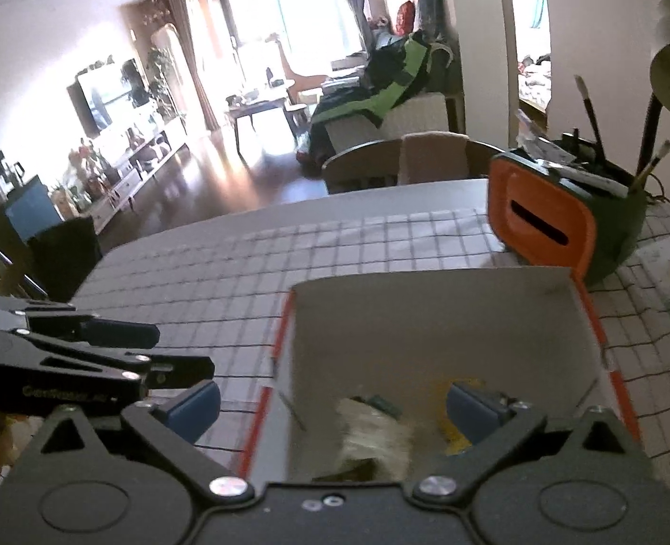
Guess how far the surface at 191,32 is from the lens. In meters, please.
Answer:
~3.658 meters
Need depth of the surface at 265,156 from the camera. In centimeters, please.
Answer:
~326.5 centimeters
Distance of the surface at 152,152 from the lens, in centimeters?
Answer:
~342.8 centimeters
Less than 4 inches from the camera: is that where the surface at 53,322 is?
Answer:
no
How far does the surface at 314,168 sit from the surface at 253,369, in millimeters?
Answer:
~2491 millimeters
